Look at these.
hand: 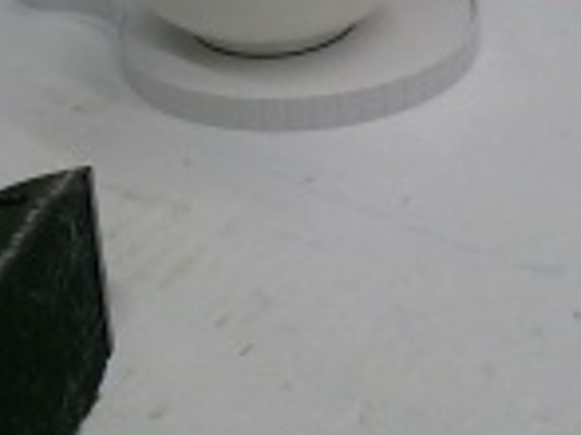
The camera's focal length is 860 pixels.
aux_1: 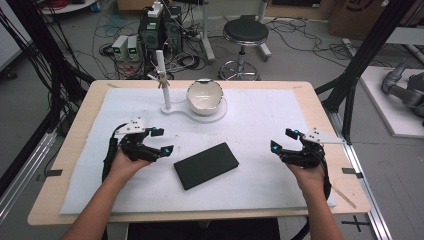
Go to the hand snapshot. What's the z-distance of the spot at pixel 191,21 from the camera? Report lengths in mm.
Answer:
355 mm.
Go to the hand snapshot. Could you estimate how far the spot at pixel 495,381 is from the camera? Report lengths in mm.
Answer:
235 mm.
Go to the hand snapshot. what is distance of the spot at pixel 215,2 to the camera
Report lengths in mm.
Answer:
337 mm.
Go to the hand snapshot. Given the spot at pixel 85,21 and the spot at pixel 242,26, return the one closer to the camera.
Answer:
The spot at pixel 242,26.
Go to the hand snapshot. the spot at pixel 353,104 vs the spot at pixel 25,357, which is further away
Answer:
The spot at pixel 353,104.
